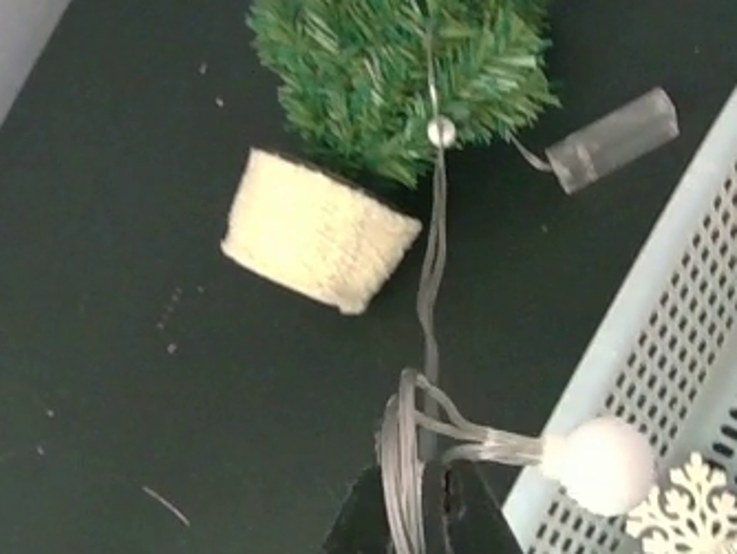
**Question:** The spot at 347,329 or the white snowflake @ 693,521, farther from camera?
**Answer:** the spot at 347,329

**Question:** The spot at 669,210 or the spot at 407,107, farther from camera?
**Answer:** the spot at 407,107

**Question:** The spot at 733,385 or the spot at 321,398, farther from camera?
**Answer:** the spot at 321,398

**Question:** The spot at 43,338 or the spot at 623,552, farther from camera?
**Answer:** the spot at 43,338

**Question:** Quick check: how far is the white snowflake @ 693,521 from the spot at 407,107 (inches)?
**Answer:** 10.3 in

